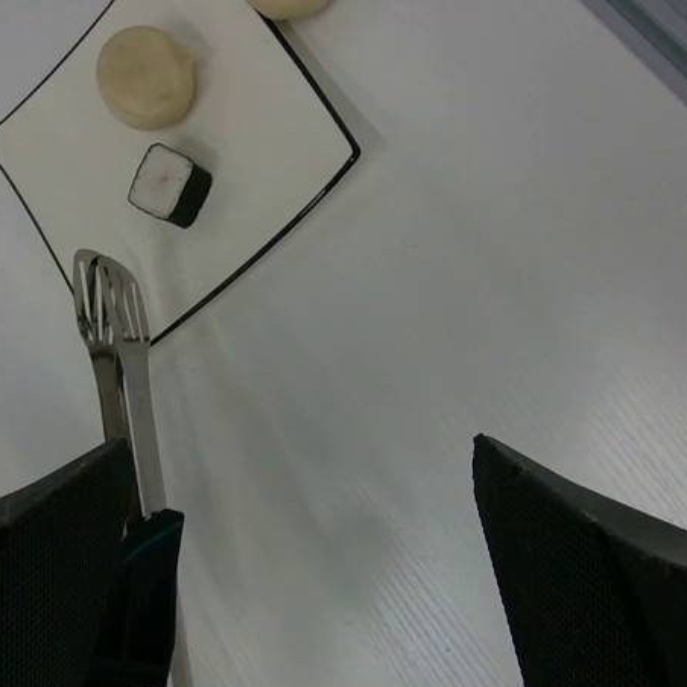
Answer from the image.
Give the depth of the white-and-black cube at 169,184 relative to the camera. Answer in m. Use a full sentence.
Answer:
The white-and-black cube at 169,184 is at a depth of 0.365 m.
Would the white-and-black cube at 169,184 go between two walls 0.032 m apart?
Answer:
no
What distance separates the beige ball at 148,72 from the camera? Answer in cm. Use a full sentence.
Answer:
The beige ball at 148,72 appears at a camera distance of 35.8 cm.
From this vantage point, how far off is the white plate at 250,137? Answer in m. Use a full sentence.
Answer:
The range from the camera to the white plate at 250,137 is 0.370 m.
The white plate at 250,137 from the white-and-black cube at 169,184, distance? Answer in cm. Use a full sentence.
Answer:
In the real scene, the white plate at 250,137 and the white-and-black cube at 169,184 are separated by 5.8 cm, point to point.
